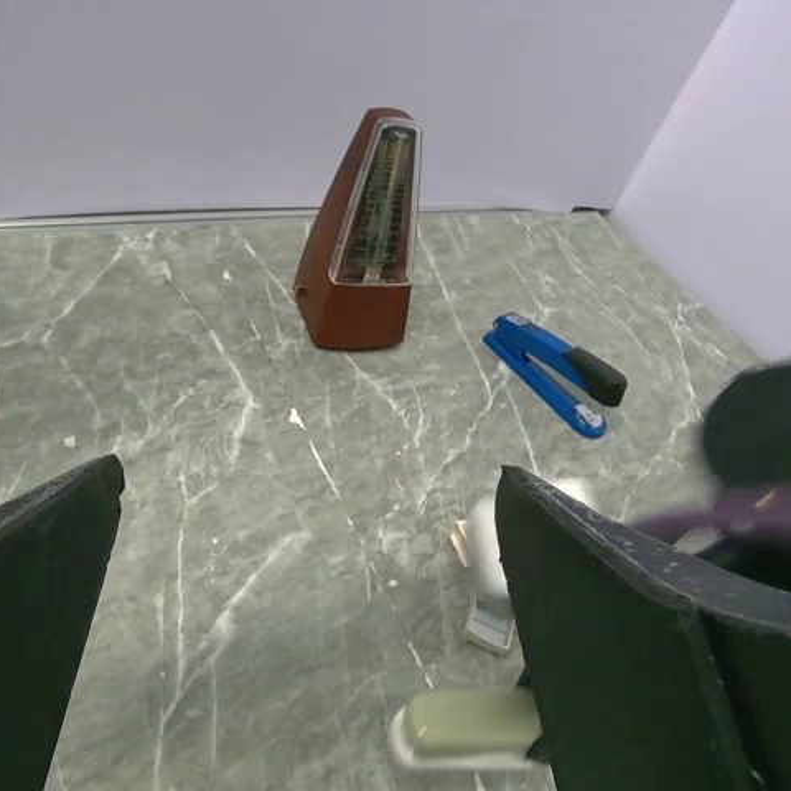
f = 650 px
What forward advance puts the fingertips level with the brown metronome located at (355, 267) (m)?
~0.375 meters
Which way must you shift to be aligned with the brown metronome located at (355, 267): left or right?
right
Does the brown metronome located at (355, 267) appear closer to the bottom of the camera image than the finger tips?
no
